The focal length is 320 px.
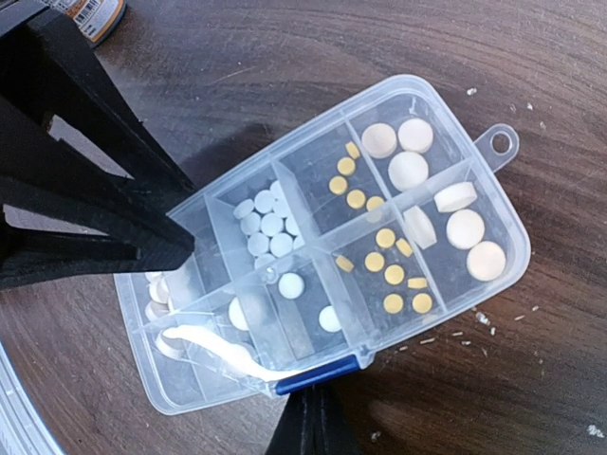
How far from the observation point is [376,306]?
3.51 inches

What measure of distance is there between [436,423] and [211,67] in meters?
0.173

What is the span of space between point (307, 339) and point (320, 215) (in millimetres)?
39

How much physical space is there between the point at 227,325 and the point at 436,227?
0.071 meters

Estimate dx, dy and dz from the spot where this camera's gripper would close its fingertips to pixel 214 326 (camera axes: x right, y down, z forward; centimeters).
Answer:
(-3.2, -2.2, 0.6)

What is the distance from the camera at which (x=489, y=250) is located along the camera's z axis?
0.079 meters

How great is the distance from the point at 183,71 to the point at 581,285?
194mm

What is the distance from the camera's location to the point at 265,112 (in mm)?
122

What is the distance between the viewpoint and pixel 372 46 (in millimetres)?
112

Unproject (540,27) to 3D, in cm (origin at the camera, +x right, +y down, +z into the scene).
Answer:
(9.3, -7.9, 8.8)

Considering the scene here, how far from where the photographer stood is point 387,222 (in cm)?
9.0

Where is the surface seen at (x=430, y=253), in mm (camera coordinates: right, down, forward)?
(34, 8, 86)

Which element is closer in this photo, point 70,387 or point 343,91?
point 343,91

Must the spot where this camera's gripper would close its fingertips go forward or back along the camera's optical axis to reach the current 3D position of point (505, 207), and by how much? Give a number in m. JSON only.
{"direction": "back", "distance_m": 0.019}

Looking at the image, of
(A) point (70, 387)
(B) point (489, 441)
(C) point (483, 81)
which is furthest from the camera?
(A) point (70, 387)

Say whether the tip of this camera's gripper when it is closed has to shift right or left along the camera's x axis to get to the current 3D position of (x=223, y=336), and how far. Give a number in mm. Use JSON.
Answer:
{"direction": "left", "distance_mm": 29}

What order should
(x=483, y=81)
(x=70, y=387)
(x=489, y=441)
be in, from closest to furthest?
(x=489, y=441)
(x=483, y=81)
(x=70, y=387)

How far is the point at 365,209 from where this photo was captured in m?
0.097

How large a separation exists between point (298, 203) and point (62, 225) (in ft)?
0.556

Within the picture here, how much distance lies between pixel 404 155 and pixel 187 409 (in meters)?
0.109

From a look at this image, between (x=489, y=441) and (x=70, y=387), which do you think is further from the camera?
(x=70, y=387)

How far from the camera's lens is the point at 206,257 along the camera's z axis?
0.344ft

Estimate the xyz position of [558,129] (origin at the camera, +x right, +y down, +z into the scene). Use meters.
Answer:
(0.084, -0.032, 0.082)

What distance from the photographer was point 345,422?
0.069 metres

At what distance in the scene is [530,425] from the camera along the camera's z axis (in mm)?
70

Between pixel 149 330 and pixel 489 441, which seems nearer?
pixel 489 441

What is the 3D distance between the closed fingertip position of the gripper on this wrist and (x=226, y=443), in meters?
0.046
